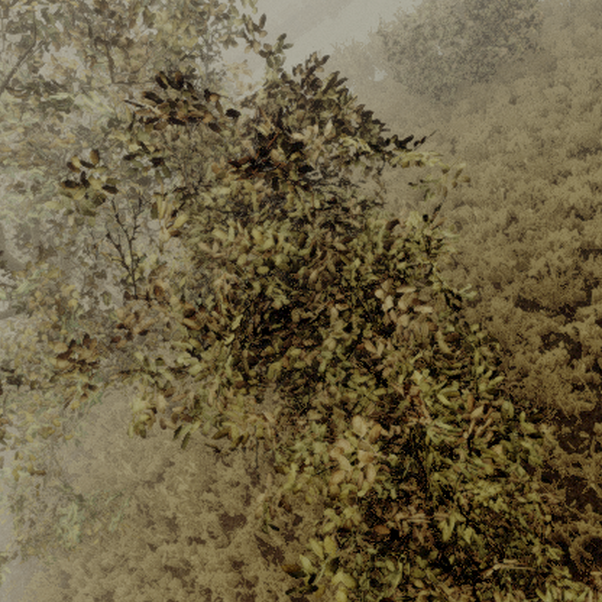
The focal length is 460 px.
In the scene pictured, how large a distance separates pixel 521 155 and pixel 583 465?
7392mm

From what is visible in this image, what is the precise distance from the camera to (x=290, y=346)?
4.08 m

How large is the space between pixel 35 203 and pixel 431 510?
6536 millimetres

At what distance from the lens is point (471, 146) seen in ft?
40.8

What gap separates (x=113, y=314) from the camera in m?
6.04

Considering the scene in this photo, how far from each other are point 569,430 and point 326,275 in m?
4.72

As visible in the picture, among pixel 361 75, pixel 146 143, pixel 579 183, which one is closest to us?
pixel 146 143

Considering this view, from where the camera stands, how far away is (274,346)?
13.3ft

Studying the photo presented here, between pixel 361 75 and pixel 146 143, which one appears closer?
pixel 146 143

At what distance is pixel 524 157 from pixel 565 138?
110cm

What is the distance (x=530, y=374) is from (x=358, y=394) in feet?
14.1

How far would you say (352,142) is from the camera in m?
3.95

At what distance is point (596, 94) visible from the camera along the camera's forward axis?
1165 centimetres

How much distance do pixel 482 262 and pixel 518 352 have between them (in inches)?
91.9

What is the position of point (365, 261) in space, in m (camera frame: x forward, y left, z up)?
(4.08, -0.53, 0.34)

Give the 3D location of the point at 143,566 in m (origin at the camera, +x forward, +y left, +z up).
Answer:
(8.00, 2.87, -4.82)

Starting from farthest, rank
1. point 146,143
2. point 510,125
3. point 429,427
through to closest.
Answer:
1. point 510,125
2. point 146,143
3. point 429,427

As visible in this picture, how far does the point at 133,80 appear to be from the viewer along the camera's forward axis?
16.9 feet

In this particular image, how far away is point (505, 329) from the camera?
7929 mm

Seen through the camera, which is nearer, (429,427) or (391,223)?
(429,427)

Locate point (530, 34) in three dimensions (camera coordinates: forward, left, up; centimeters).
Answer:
(1545, -701, 827)

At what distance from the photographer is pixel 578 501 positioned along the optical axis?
6.11 m

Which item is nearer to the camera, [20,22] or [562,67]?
[20,22]
